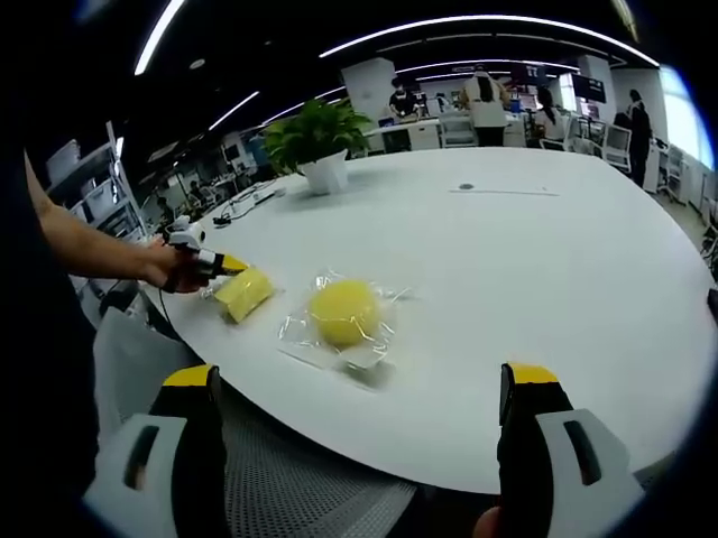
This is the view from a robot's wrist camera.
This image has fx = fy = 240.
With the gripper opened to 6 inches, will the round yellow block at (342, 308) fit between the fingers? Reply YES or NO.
YES
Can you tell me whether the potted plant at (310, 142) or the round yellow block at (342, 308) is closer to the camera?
the round yellow block
